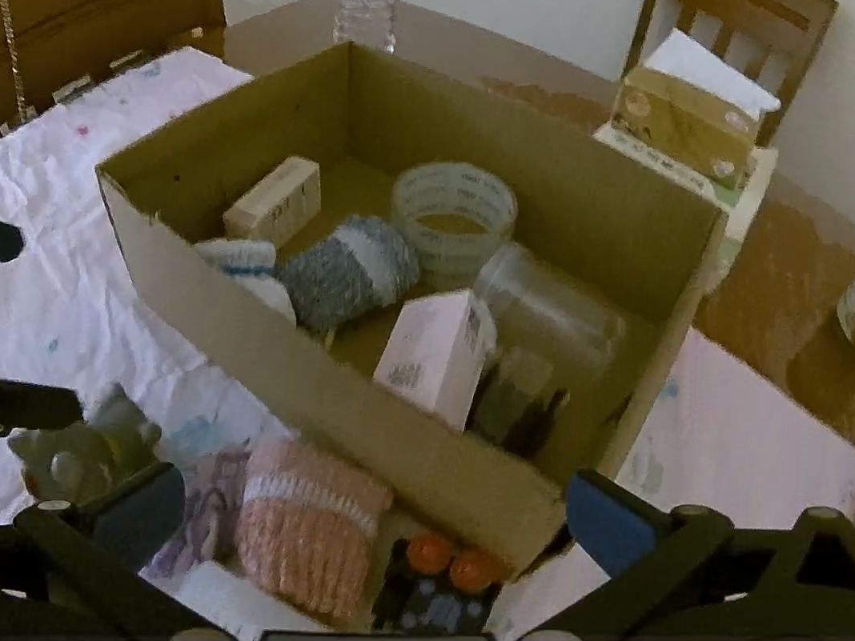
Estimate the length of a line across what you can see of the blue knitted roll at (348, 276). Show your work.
Actual size ≈ 5.2 cm
Endpoints: (324, 239), (372, 312)
Size in pixels = √((372 − 324)² + (312 − 239)²) = 87 px
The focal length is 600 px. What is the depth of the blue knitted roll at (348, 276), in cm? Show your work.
Distance from the camera = focal length × actual size / size in pixels = 600 × 5.2 / 87 = 35.9 cm
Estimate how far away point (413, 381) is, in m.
0.250
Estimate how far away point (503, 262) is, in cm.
33.3
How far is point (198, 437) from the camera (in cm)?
31.2
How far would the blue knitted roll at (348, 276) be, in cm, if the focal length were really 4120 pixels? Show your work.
Distance from the camera = focal length × actual size / size in pixels = 4120 × 5.2 / 87 = 246.3 cm
